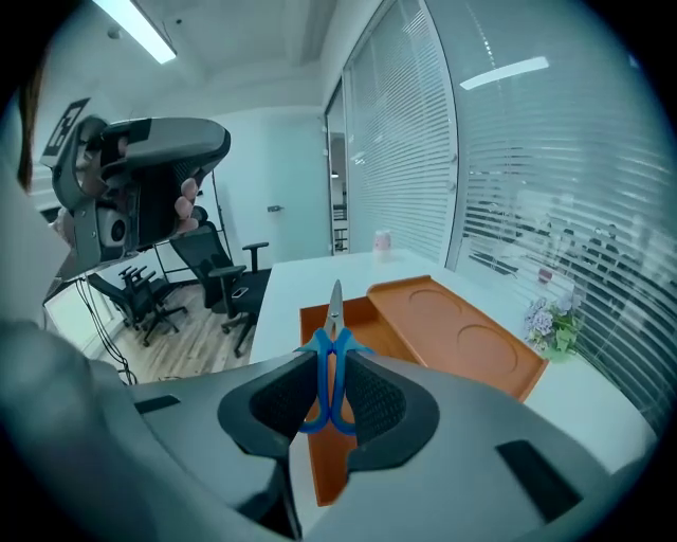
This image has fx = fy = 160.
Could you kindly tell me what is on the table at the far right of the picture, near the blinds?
It is a small plant or bouquet with pale purple flowers and green leaves.
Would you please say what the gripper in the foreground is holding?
The gripper is holding a pair of scissors with blue handles.
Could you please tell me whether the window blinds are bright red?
No, the blinds are not bright red; they look pale grey or white.
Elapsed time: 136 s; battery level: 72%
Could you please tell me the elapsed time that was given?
The elapsed time given is 136 s.
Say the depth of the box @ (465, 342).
The box @ (465, 342) sits about 16 centimetres away.
